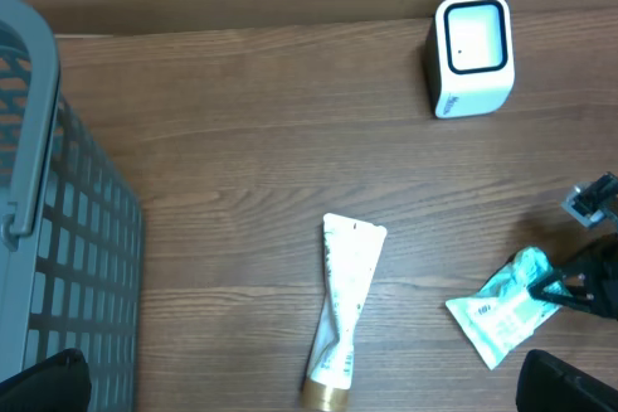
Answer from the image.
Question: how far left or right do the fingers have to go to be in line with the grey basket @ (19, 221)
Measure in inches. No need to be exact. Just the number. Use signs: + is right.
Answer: -6

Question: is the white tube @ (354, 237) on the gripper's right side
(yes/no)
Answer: Yes

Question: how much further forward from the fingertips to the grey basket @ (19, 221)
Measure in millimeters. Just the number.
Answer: 135

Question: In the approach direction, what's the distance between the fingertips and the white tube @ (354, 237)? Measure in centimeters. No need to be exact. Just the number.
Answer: 35

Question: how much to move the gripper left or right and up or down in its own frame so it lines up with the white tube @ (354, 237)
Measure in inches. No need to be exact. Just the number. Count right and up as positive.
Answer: [3, -6]

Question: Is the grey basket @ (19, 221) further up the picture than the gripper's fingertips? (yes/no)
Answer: Yes

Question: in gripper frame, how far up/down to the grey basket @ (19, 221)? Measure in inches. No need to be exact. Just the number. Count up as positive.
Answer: -1

